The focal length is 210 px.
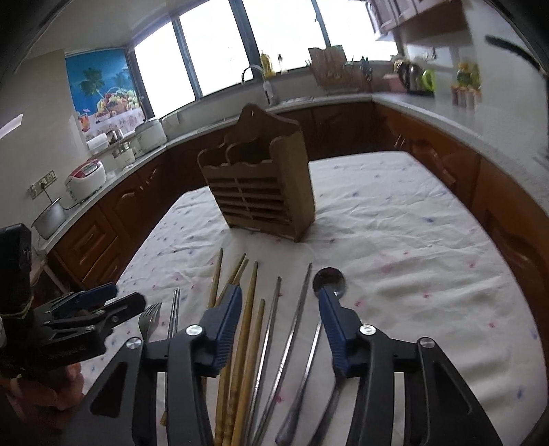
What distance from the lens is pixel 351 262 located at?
0.214 m

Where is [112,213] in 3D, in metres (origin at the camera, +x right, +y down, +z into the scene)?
(-0.868, -0.109, 0.842)

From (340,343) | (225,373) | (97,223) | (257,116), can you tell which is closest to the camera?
(340,343)

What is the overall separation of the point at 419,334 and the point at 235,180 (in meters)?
0.257

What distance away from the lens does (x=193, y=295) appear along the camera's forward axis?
23.6cm

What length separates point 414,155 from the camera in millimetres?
529

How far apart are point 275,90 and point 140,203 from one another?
1.240 m

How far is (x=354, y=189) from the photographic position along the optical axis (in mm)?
324

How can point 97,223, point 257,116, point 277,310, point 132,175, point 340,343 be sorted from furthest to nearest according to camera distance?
point 132,175, point 97,223, point 257,116, point 277,310, point 340,343

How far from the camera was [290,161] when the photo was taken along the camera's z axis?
219mm

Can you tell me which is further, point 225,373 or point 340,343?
point 225,373

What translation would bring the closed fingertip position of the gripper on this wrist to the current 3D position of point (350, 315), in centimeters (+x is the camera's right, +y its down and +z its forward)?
(3.1, 0.1, -4.2)

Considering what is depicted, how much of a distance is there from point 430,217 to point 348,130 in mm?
926

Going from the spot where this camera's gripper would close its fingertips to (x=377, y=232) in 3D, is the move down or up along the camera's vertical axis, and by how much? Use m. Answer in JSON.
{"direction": "up", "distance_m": 0.039}

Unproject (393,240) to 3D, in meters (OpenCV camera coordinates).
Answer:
(0.133, 0.007, 0.220)

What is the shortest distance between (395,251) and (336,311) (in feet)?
0.509

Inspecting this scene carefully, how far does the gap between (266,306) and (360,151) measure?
108.4 cm

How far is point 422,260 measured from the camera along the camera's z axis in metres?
0.185

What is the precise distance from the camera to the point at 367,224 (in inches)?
9.97

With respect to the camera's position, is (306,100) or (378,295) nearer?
(378,295)

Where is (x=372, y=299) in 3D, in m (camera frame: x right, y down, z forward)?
(0.086, 0.060, 0.175)

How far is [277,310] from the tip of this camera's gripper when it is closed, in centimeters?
7.5

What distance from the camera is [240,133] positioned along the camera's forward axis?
0.272 meters

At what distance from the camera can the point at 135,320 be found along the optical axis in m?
0.216

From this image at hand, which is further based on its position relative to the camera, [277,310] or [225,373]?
[277,310]

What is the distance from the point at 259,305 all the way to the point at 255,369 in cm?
6.7

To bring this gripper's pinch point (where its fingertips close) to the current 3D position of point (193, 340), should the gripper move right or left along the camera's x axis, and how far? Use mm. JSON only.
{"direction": "left", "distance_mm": 34}
